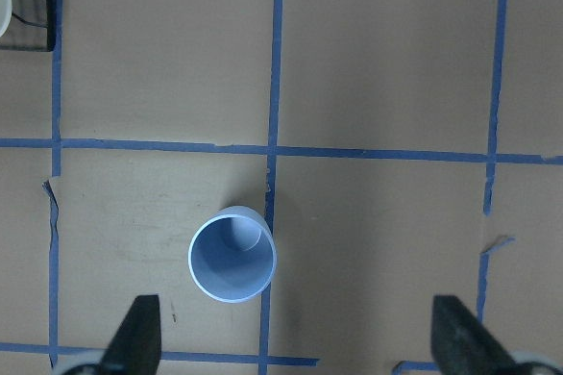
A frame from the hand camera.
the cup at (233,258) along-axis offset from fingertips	0.31 metres
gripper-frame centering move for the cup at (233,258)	left by 0.04 metres and down by 0.10 metres
